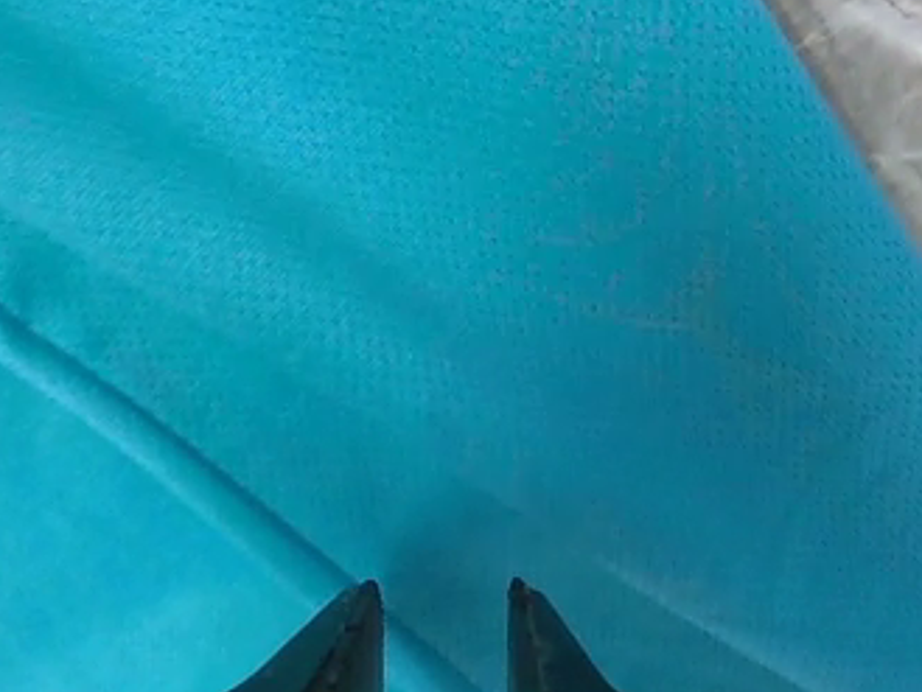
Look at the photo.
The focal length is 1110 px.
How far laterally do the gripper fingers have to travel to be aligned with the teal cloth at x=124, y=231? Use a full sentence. Centering the tool tip on the teal cloth at x=124, y=231 calls for a sideways translation of 4.0 cm to the left.
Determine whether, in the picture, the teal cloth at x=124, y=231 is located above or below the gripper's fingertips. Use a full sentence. The teal cloth at x=124, y=231 appears above the gripper's fingertips in the picture.
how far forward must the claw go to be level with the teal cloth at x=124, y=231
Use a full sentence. To be level with the teal cloth at x=124, y=231, the gripper must still advance 3.2 cm.
